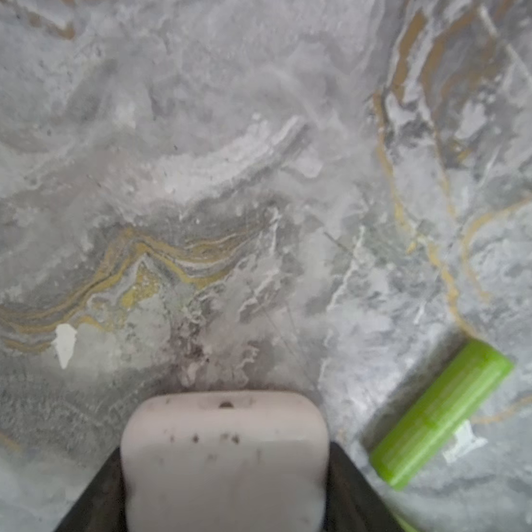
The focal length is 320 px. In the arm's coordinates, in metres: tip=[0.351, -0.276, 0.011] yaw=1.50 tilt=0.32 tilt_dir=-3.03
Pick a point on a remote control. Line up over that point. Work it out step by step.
Remote control: at (225, 471)
Going straight down, the gripper lands at: (222, 466)
Gap right in the picture ≈ 0.002 m
Gap up in the picture ≈ 0.010 m
Picture right, in the arm's axes = (cos(yaw), sin(yaw)) = (cos(1.50), sin(1.50)) = (0.071, 0.997)
Picture up, in the arm's axes = (-sin(yaw), cos(yaw)) = (-0.997, 0.071)
Move = gap right · picture right + gap up · picture up = 0.002 · (0.071, 0.997) + 0.010 · (-0.997, 0.071) = (-0.010, 0.003) m
Goal = tip + move = (0.351, -0.276) + (-0.010, 0.003) = (0.341, -0.273) m
Length of the move = √((-0.010)² + 0.003²) = 0.010 m
Lined up to begin with (within 0.02 m)? 0.010 < 0.02, so yes
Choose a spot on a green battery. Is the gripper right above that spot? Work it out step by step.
Green battery: at (440, 413)
Going straight down, the gripper lands at: (222, 466)
Gap right in the picture ≈ 0.058 m
Gap up in the picture ≈ 0.020 m
Picture right, in the arm's axes = (cos(yaw), sin(yaw)) = (cos(1.50), sin(1.50)) = (0.071, 0.997)
Picture up, in the arm's axes = (-sin(yaw), cos(yaw)) = (-0.997, 0.071)
Move = gap right · picture right + gap up · picture up = 0.058 · (0.071, 0.997) + 0.020 · (-0.997, 0.071) = (-0.016, 0.059) m
Goal = tip + move = (0.351, -0.276) + (-0.016, 0.059) = (0.335, -0.217) m
Length of the move = √((-0.016)² + 0.059²) = 0.061 m
Lined up (within 0.02 m)? 0.061 ≥ 0.02, so no
